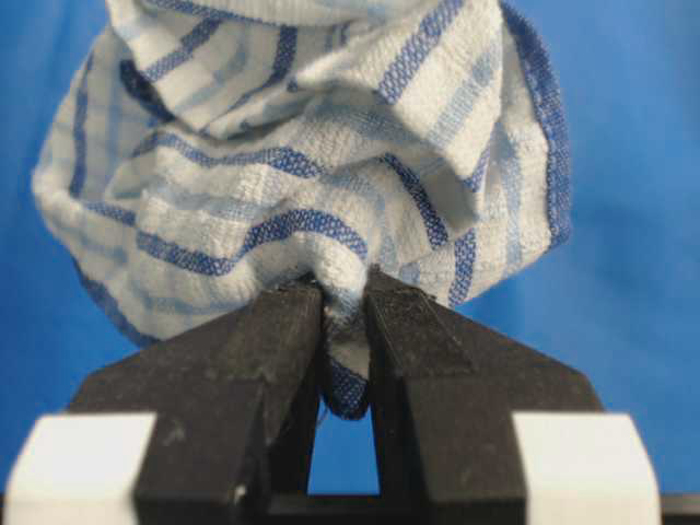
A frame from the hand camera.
camera to point (593, 24) distance pls
I need it in cm. Roughly is fine. Leave out the unit.
48
camera to point (632, 222) distance pls
I need it in cm. Roughly is fine. Leave out the unit.
42
camera to point (666, 113) distance pls
I need it in cm. Roughly is fine. Leave out the unit.
45
camera to point (641, 105) distance pls
I need it in cm. Roughly is fine. Leave out the unit.
45
camera to point (636, 242) distance pls
I need it in cm. Roughly is fine. Leave out the unit.
41
